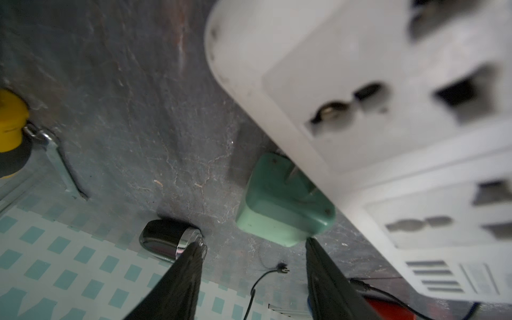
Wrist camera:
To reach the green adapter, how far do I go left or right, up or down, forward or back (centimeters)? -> 1.6 right / 2.9 up / 0.1 forward
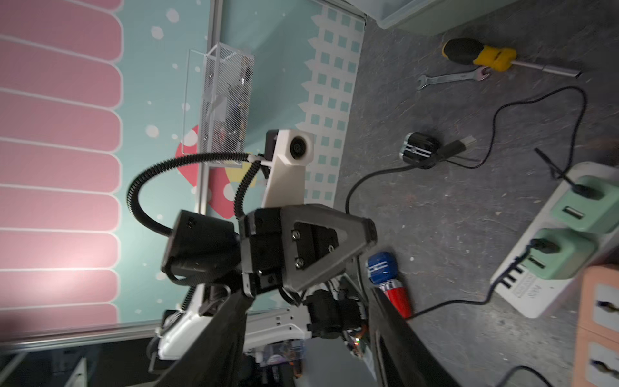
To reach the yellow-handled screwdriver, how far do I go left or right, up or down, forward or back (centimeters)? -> 24.2 right / 11.5 up / 32.5 forward
